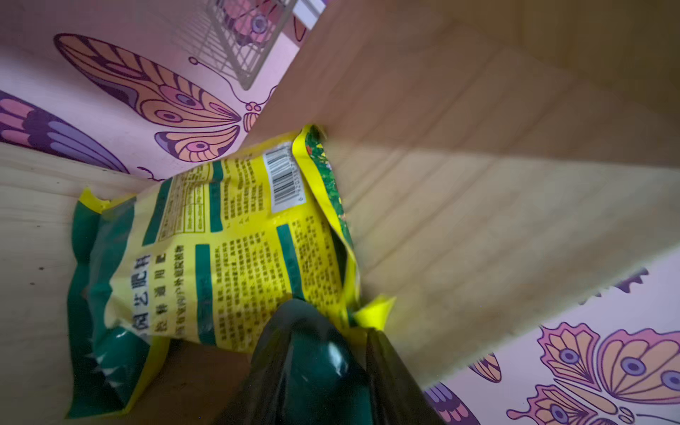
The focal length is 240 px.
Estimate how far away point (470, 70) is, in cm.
8.8
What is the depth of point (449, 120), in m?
0.090
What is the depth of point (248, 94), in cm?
33.6
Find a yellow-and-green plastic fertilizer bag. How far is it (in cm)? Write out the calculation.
Position in the image: (194, 255)
Edges: (68, 314), (344, 221)
Size in the image = √((344 - 68)² + (314 - 221)²) = 291 px
True size ≈ 13.4 cm
Distance from the camera = focal length × true size / size in the image = 240 × 13.4 / 291 = 11.1 cm
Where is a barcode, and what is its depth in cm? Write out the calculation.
Position in the image: (287, 185)
Edges: (269, 179), (300, 174)
Size in the image = √((300 - 269)² + (179 - 174)²) = 31 px
True size ≈ 1.6 cm
Distance from the camera = focal length × true size / size in the image = 240 × 1.6 / 31 = 12.4 cm
